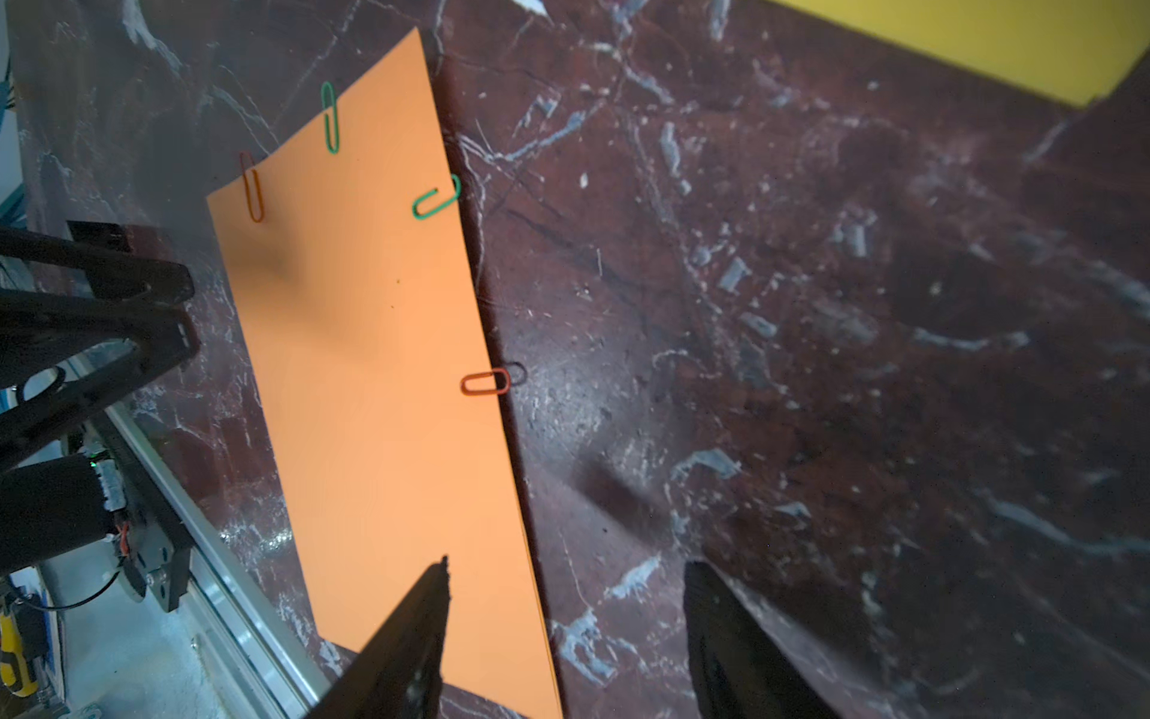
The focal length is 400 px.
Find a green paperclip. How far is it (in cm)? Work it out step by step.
Location: (325, 88)
Edge pixels: (326, 81), (334, 154)
Apparent size = √((334 − 326)² + (154 − 81)²) = 73 px
Real size ≈ 2.5 cm
Depth = focal length × real size / apparent size = 400 × 2.5 / 73 = 13.7 cm
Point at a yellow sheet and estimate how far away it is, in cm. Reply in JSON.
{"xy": [1032, 38], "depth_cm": 6.6}
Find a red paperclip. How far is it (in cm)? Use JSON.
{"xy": [497, 370], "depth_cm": 12.7}
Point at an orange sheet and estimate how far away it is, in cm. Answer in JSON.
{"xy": [349, 278], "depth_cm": 15.4}
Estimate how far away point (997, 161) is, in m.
0.07
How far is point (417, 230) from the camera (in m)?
0.13
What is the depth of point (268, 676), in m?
0.24
